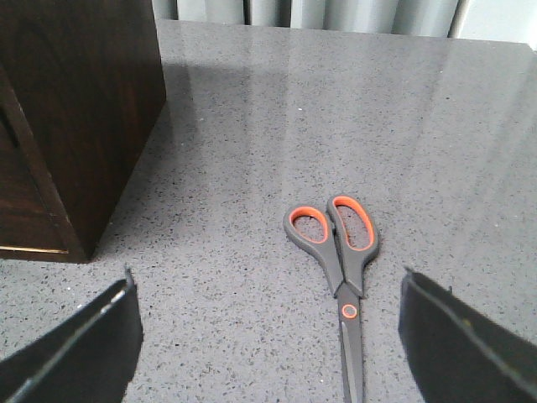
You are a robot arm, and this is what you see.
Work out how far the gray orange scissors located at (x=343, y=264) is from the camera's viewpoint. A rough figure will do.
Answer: 13 inches or so.
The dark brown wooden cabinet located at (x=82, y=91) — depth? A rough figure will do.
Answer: That's 12 inches.
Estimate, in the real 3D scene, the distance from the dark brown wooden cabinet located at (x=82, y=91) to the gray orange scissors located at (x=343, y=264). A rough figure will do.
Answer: approx 9 inches
